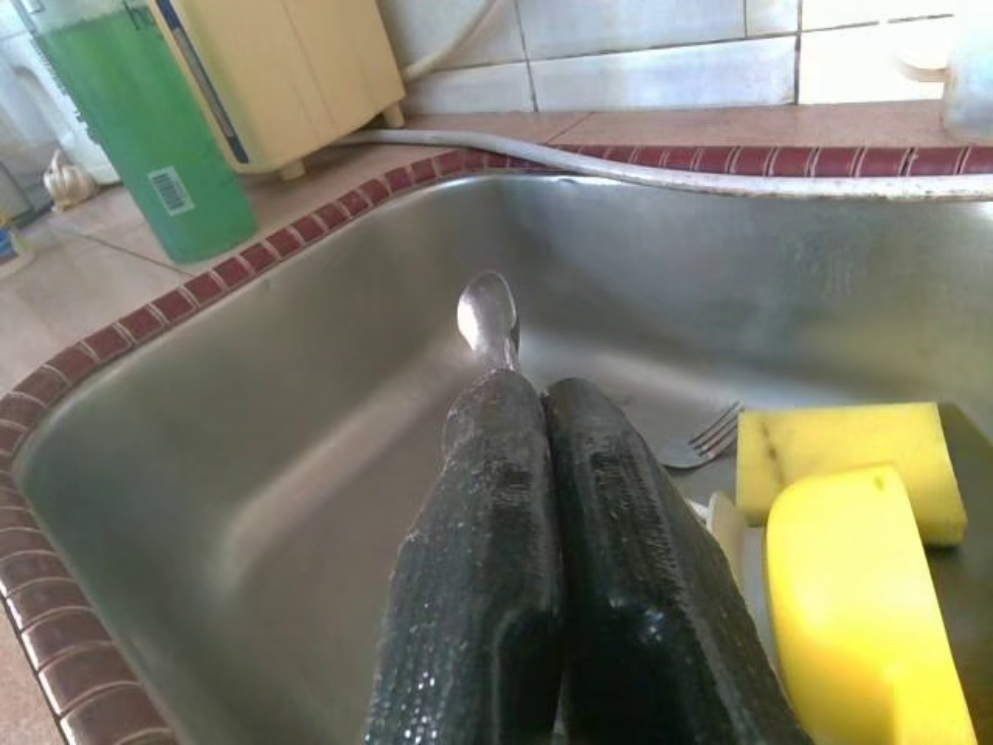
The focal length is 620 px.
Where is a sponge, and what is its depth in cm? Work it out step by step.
Location: (866, 666)
Endpoints: (775, 643), (935, 598)
Apparent size = sqrt((935 - 775)^2 + (643 - 598)^2) = 166 px
Actual size: about 4.9 cm
Distance = focal length * actual size / apparent size = 620 * 4.9 / 166 = 18.3 cm
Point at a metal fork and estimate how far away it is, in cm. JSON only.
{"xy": [691, 453], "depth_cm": 36.7}
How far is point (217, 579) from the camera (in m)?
0.360
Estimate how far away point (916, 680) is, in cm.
16.4
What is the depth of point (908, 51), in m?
0.301
